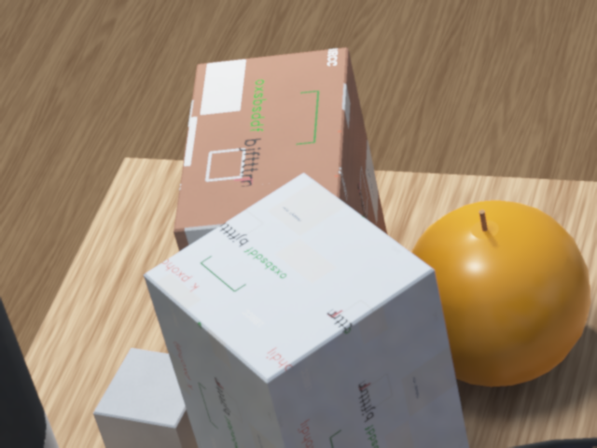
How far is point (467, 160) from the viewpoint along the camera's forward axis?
2065 mm

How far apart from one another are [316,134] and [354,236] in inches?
4.19

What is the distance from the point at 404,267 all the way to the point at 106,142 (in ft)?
4.943

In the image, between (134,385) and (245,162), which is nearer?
(245,162)

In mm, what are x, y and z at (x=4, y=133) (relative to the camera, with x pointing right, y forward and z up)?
(-308, 2231, 94)

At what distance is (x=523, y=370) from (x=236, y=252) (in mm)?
211

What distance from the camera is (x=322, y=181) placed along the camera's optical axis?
796 mm

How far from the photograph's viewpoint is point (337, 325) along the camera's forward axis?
2.260 ft

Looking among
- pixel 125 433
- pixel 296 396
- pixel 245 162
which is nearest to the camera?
pixel 296 396

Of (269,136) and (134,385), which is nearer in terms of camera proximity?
(269,136)

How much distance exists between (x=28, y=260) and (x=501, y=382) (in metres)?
1.224

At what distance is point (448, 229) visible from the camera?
0.899 meters

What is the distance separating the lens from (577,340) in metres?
0.907

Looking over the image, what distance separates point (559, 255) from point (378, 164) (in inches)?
47.16

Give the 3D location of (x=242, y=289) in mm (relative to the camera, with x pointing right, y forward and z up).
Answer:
(-19, 710, -22)

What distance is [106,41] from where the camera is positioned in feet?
7.610

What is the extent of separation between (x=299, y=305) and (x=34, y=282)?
137.4cm

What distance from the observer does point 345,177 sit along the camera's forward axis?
81.1 cm

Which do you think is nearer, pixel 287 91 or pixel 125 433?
pixel 287 91

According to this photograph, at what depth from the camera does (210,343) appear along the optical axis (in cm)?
70.3

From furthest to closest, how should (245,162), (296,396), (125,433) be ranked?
(125,433), (245,162), (296,396)

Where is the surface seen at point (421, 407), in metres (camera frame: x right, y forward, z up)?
(0.042, 0.731, -0.063)

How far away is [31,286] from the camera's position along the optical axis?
6.712 ft
